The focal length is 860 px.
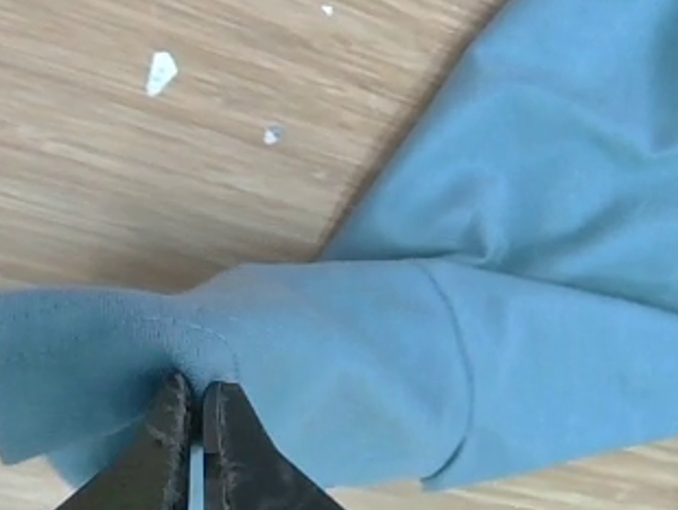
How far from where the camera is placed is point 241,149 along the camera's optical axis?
316 mm

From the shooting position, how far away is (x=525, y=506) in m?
0.373

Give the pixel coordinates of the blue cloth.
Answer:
[241,351]

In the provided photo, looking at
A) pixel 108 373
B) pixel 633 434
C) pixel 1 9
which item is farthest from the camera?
pixel 633 434

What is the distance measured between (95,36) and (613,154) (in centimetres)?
21.3

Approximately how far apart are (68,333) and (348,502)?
0.663 feet

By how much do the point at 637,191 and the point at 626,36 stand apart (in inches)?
2.53

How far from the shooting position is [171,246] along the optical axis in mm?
304

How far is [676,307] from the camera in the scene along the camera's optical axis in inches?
15.40

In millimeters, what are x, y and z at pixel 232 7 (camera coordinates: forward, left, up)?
(315, 39, 90)

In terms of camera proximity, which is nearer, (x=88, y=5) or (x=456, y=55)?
(x=88, y=5)

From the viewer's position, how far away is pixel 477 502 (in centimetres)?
36.2

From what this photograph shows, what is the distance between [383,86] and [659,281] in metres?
0.147

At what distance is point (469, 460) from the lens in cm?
33.5

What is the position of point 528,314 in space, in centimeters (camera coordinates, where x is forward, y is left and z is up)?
(34.1, -7.1, -2.3)

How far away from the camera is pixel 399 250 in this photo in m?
0.333

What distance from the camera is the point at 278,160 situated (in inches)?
12.72

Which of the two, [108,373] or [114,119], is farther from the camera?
[114,119]
